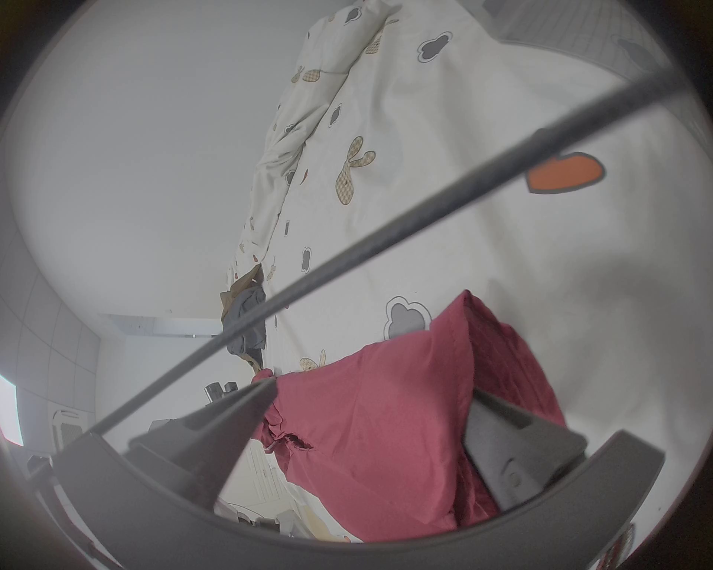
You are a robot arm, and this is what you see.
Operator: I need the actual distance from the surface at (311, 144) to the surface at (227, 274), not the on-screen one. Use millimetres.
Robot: Close to 1435 millimetres.
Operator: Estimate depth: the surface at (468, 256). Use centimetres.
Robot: Estimated at 10 centimetres.
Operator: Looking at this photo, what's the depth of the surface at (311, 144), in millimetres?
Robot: About 353 millimetres.
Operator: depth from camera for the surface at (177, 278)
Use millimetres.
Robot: Depth: 1305 millimetres.
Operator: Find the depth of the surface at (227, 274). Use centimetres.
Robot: I'd estimate 140 centimetres.
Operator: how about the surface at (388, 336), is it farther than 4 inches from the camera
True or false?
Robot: true
